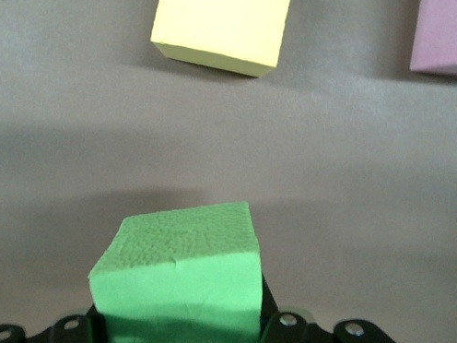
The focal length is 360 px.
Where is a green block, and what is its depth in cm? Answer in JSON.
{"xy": [177, 279], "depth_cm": 11.6}
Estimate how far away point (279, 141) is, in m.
0.241
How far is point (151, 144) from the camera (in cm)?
24.0
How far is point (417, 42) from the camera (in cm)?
23.1
